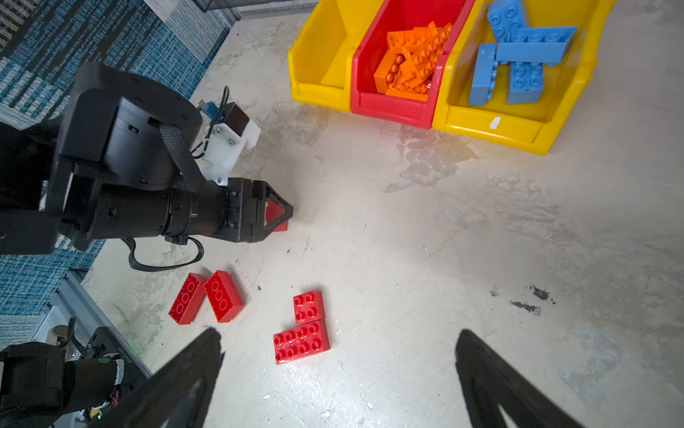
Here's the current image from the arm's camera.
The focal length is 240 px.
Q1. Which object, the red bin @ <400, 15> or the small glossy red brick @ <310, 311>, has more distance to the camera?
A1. the red bin

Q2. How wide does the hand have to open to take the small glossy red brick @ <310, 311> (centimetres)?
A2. 3.6 cm

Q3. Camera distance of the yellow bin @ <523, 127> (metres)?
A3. 0.247 m

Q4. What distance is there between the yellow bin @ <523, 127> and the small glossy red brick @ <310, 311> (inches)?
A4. 11.8 in

